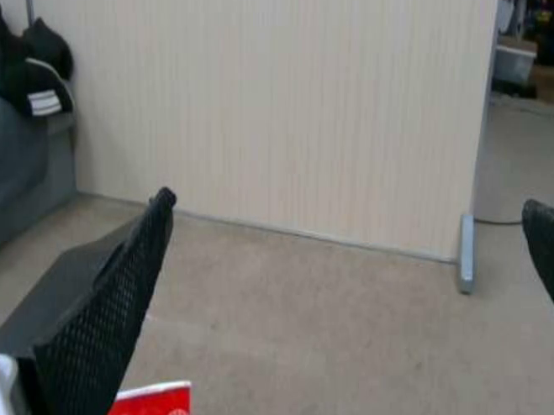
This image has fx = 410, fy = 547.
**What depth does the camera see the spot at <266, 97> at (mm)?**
About 1119 millimetres.

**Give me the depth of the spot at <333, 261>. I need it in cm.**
Estimated at 105.7 centimetres.

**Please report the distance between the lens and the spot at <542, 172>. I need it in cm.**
Close to 167.5 centimetres.

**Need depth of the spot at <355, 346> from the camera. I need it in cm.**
It's roughly 79.0 centimetres from the lens.

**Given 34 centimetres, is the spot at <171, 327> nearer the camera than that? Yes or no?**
No

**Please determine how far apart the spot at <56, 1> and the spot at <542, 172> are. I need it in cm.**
Somewhere around 184.7 centimetres.

